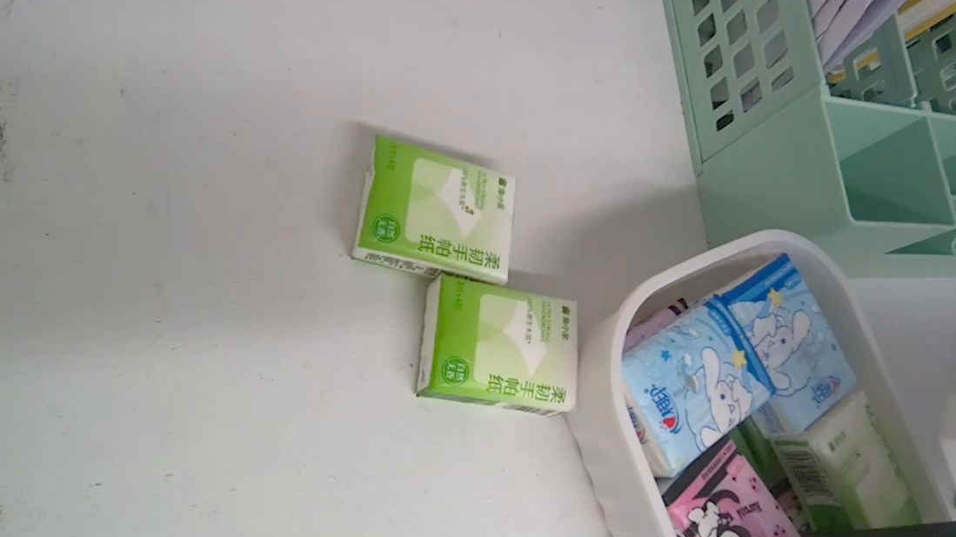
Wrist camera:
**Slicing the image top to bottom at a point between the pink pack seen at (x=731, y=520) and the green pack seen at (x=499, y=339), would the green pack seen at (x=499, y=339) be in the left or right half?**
Left.

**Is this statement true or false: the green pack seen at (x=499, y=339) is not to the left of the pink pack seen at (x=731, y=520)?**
False.

